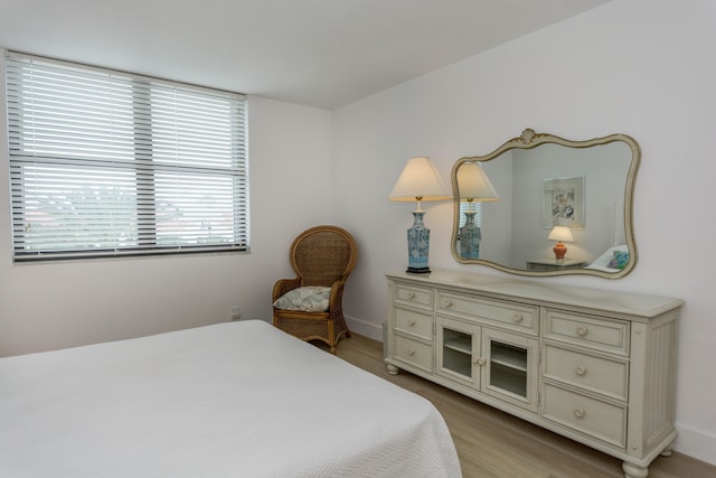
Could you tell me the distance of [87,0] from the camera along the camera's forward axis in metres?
2.29

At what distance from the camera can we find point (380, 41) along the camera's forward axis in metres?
2.86

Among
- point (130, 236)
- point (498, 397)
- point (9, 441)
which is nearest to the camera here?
point (9, 441)

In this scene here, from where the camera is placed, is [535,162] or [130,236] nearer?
[535,162]

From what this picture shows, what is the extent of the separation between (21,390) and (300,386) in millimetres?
1057

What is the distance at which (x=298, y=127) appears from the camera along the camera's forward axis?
14.5ft

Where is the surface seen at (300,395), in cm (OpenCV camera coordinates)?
(-21, 57, 149)

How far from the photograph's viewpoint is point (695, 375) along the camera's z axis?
209 cm

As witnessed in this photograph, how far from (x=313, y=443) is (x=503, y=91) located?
2.64 meters

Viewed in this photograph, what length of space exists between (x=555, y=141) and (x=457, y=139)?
2.74ft

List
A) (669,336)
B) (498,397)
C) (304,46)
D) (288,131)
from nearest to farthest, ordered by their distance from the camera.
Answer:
(669,336), (498,397), (304,46), (288,131)

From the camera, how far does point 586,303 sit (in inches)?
79.6

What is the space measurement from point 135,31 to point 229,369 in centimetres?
229

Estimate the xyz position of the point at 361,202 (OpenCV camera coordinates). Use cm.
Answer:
(4, -38, 426)

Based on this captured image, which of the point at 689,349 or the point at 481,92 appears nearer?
the point at 689,349

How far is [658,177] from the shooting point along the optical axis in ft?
7.21

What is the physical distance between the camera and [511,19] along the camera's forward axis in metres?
2.53

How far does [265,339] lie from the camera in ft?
7.12

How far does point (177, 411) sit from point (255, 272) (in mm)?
2810

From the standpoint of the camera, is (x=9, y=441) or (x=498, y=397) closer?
(x=9, y=441)

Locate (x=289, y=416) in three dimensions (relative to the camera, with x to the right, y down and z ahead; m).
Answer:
(-0.22, 0.58, 1.34)

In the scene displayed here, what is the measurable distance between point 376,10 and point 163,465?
8.00ft

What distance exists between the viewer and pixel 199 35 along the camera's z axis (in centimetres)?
273
